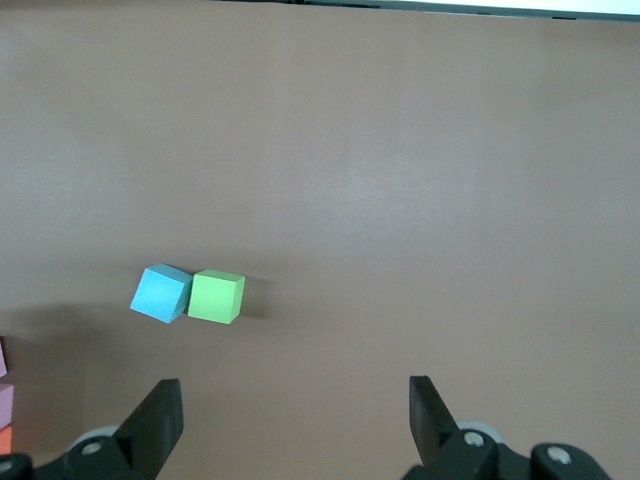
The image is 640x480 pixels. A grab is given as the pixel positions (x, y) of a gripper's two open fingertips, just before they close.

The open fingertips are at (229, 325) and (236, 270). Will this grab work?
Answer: Yes

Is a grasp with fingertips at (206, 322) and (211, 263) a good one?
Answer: Yes

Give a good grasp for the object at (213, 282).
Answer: [[210, 322], [220, 266]]

